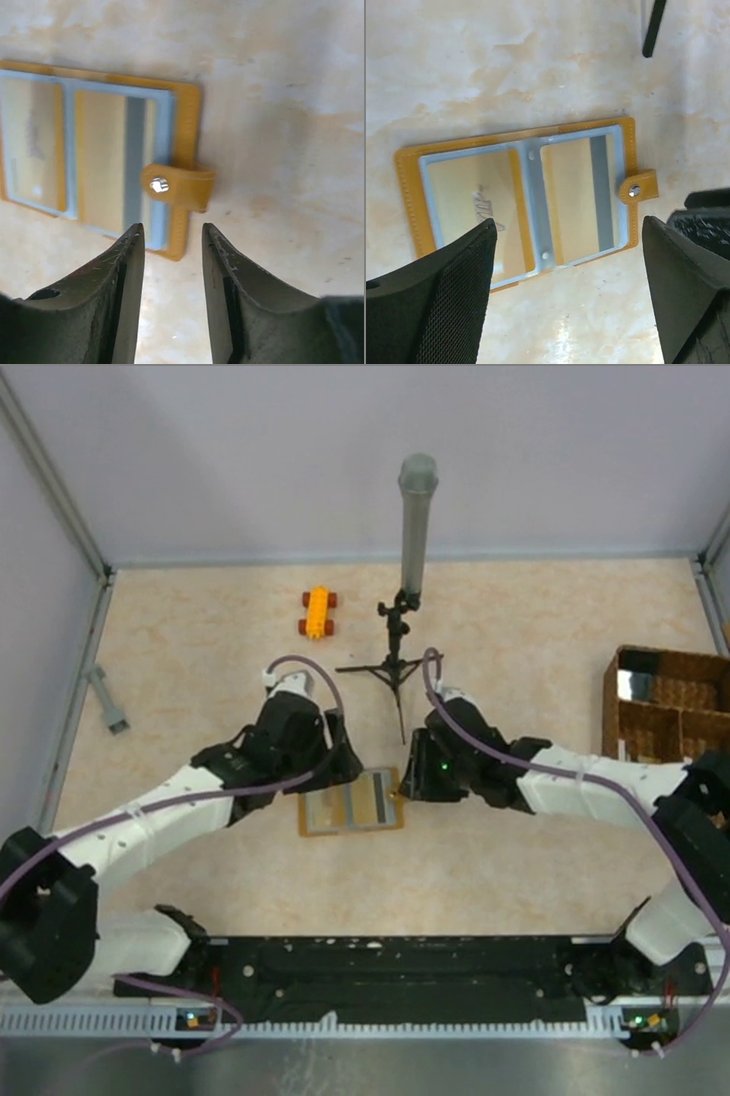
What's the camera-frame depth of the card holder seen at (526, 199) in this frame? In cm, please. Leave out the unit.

21.3

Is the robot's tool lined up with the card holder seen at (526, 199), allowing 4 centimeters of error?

No

